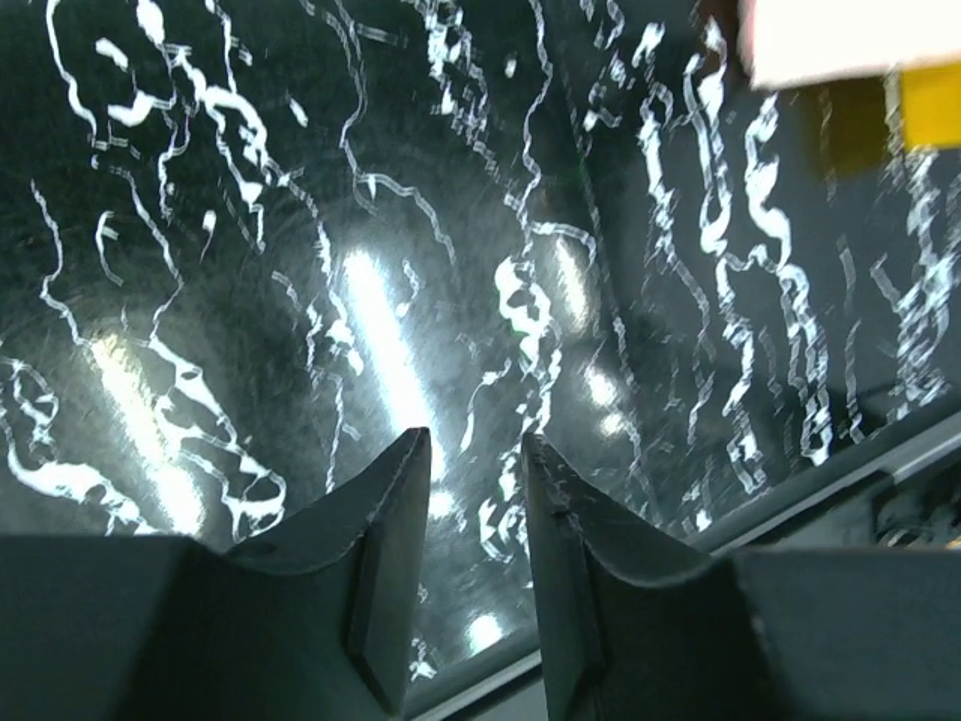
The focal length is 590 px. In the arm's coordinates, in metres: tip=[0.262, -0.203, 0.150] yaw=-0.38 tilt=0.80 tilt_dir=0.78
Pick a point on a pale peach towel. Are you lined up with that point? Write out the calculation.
Pale peach towel: pixel (796, 41)
Where the gripper would land, going straight down: (365, 365)
Error right in the image ≈ 0.227 m
Error up in the image ≈ 0.169 m
Image right, in the arm's axes = (cos(yaw), sin(yaw)) = (cos(-0.38), sin(-0.38)) = (0.929, -0.371)
Image up, in the arm's axes = (-sin(yaw), cos(yaw)) = (0.371, 0.929)
Move = error right * image right + error up * image up = 0.227 * (0.929, -0.371) + 0.169 * (0.371, 0.929) = (0.274, 0.073) m
New position = tip + move = (0.262, -0.203) + (0.274, 0.073) = (0.536, -0.130) m
Distance to move = sqrt(0.274^2 + 0.073^2) = 0.284 m
Lined up (within 0.02 m)? 0.284 >= 0.02, so no
